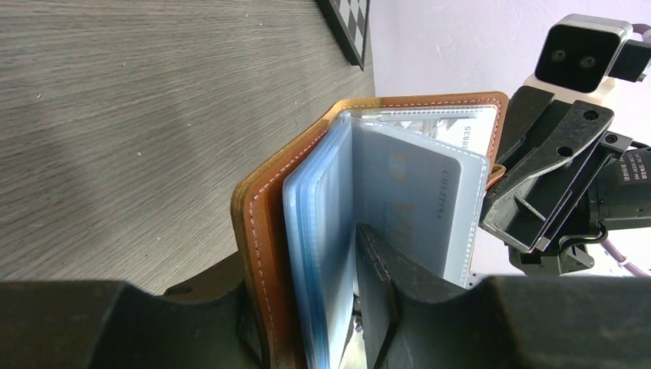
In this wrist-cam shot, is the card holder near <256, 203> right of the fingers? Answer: no
